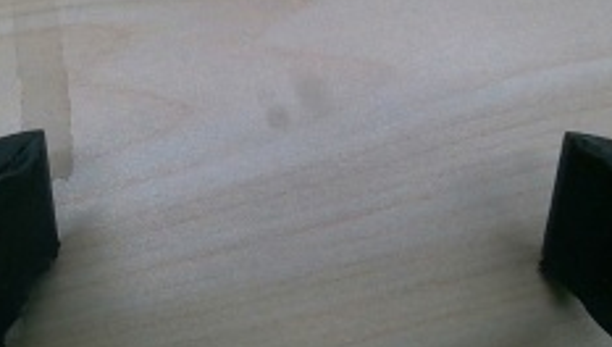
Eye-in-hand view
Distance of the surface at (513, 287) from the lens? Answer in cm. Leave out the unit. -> 10.1
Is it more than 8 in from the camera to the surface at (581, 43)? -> No.
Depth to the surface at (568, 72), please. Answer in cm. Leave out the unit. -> 12.0
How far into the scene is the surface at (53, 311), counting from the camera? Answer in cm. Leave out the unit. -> 9.2
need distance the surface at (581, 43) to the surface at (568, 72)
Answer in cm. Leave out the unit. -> 0.9
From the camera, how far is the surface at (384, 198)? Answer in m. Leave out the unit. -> 0.105
